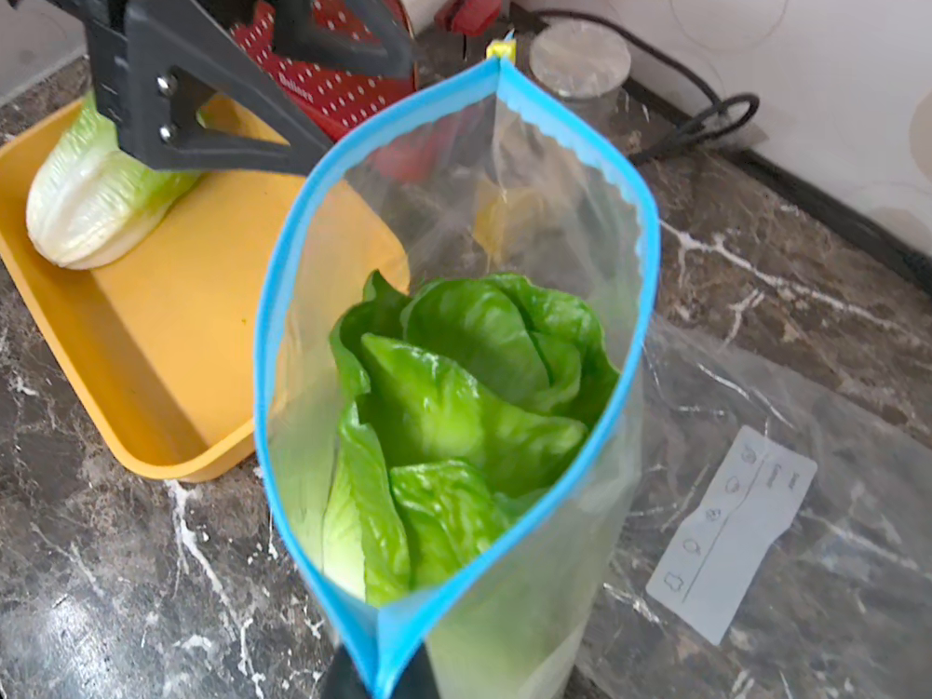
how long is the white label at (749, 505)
about 14.0 centimeters
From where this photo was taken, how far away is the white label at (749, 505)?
about 44.0 centimeters
